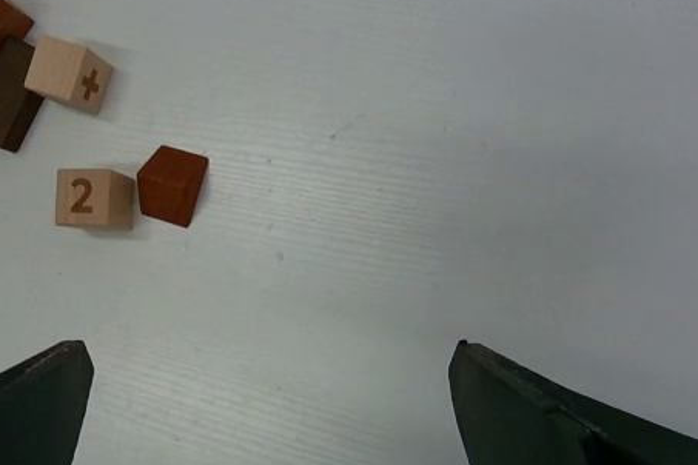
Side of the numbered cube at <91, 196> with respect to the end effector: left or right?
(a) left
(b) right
a
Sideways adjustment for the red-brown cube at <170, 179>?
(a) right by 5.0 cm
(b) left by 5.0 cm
b
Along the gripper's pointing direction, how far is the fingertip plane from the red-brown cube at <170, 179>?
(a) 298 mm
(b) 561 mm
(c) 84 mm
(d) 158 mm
d
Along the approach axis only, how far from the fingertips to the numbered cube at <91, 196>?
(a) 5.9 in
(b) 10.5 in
a
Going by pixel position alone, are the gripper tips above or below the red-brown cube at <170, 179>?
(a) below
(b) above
a
